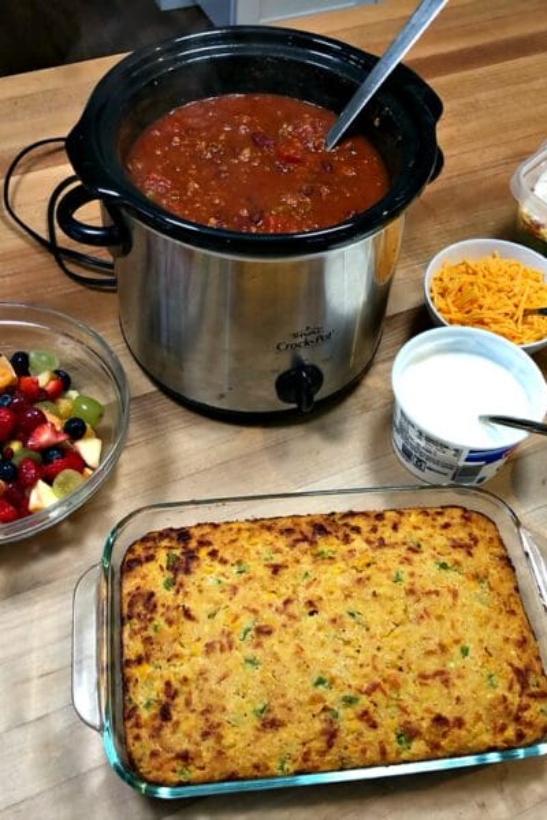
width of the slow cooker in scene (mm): 333
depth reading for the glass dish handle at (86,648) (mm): 1020
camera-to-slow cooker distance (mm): 1029
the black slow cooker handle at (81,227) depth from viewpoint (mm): 1070
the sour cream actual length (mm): 119
